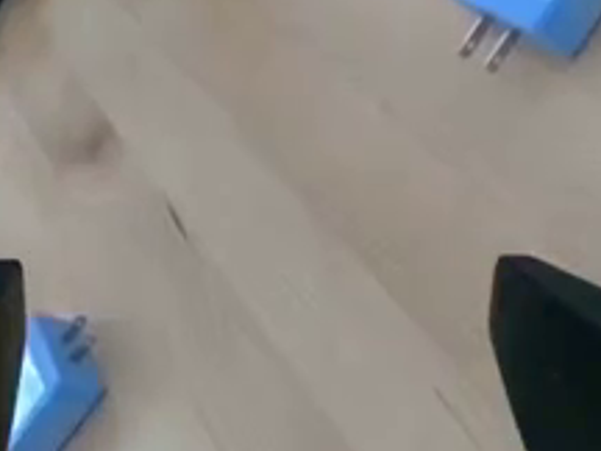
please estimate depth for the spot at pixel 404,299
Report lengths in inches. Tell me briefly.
From where the picture was taken, the spot at pixel 404,299 is about 12.8 in away.
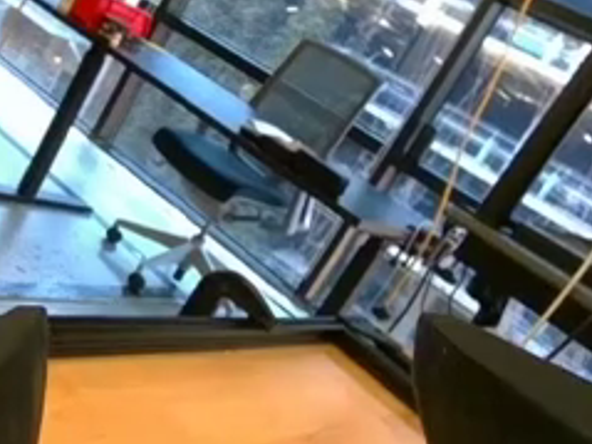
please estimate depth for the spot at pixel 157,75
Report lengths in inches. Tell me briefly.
From where the picture was taken, the spot at pixel 157,75 is about 95.4 in away.
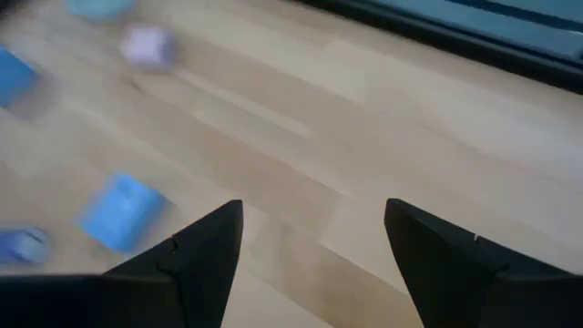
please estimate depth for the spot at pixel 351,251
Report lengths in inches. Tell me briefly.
From where the picture was taken, the spot at pixel 351,251 is about 9.4 in away.
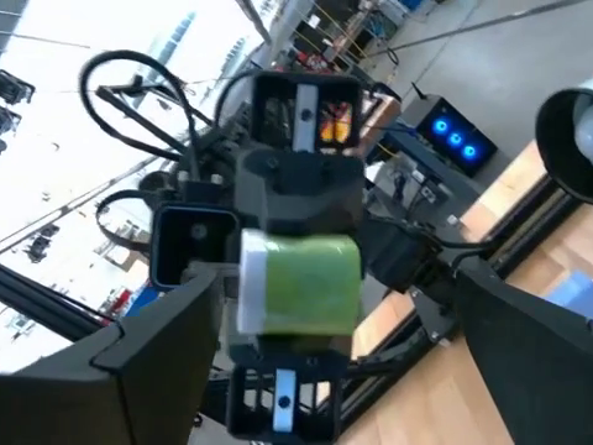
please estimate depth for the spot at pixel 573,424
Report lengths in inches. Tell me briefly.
From where the picture was taken, the spot at pixel 573,424 is about 2.6 in away.
